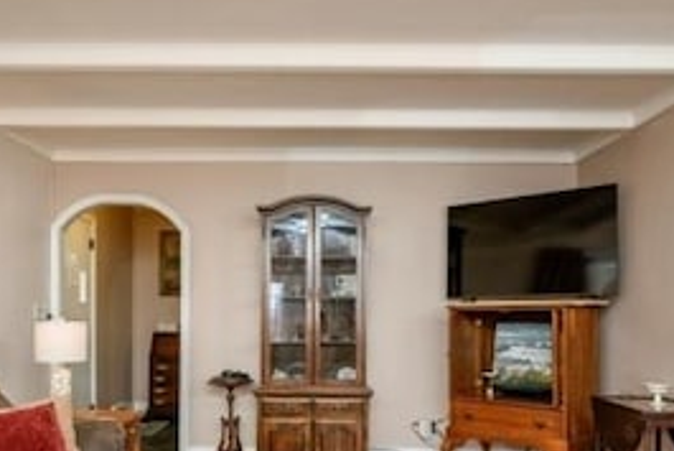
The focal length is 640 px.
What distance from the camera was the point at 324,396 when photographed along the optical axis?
14.5ft

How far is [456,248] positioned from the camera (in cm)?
483

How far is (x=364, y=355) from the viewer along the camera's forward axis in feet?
15.5

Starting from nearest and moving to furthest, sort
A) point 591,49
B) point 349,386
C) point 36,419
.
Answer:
point 36,419 < point 591,49 < point 349,386

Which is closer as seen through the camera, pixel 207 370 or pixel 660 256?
pixel 660 256

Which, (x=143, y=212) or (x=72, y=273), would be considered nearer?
(x=72, y=273)

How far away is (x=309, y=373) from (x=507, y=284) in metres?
1.55

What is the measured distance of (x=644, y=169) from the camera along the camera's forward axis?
13.6ft

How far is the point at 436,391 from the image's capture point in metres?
4.90

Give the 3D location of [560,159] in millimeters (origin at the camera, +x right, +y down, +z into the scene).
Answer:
(1719, -459, 5153)

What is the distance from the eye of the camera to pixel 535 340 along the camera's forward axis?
14.2 ft

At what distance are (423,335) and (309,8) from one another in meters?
2.88

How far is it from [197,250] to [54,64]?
81.8 inches

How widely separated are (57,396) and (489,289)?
2.92 metres

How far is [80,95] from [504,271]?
2976mm

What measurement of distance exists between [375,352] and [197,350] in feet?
4.59

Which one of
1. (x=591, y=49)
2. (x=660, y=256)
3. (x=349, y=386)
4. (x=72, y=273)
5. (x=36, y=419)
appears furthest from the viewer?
(x=72, y=273)

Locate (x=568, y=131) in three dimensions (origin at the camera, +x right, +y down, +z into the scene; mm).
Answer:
(1489, -563, 4346)

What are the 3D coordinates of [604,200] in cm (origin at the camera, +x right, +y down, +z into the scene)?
(169, -12, 422)

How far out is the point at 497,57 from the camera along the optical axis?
3.27 meters

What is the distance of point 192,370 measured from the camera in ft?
16.1

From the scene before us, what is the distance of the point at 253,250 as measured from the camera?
5051 mm

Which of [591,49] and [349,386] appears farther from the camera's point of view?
[349,386]
